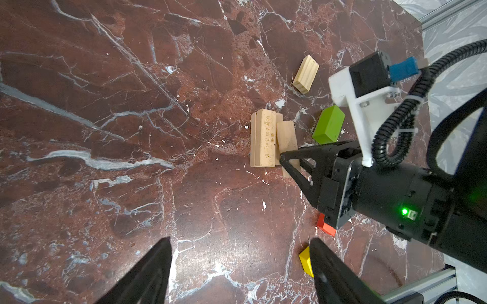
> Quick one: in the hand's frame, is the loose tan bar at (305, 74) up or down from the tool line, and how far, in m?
up by 0.067 m
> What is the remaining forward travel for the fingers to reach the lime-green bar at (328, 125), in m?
0.218 m
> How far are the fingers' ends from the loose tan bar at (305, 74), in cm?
29.4 cm
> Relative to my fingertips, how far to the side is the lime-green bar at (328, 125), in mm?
right by 152 mm
